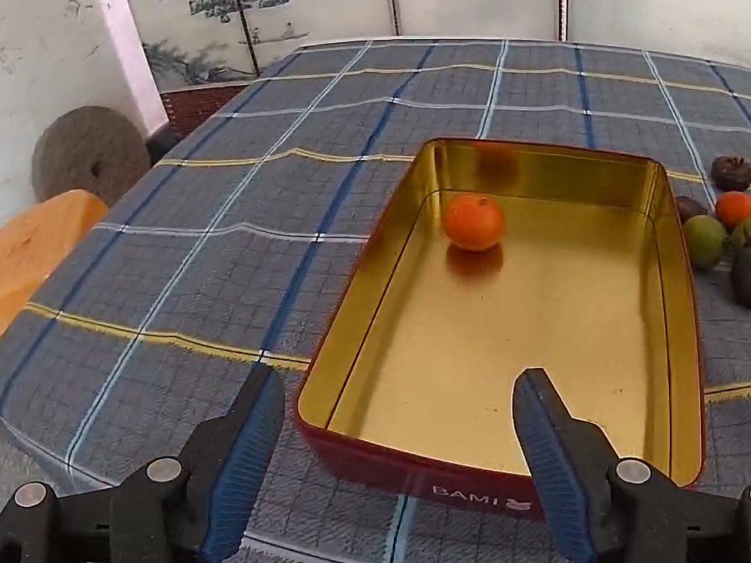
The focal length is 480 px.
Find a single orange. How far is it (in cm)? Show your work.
Position in the image: (474, 222)
Edges: (441, 224), (505, 224)
Apparent span = 505 - 441 = 64 px
True span: about 4.2 cm
Depth = focal length * true span / apparent span = 480 * 4.2 / 64 = 31.5 cm
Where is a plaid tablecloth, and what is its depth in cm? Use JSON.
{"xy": [254, 191], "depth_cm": 41.0}
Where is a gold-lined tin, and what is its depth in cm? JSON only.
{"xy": [680, 285], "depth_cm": 23.2}
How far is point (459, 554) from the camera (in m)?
0.18
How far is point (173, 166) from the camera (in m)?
0.48
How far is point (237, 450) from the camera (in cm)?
8.3
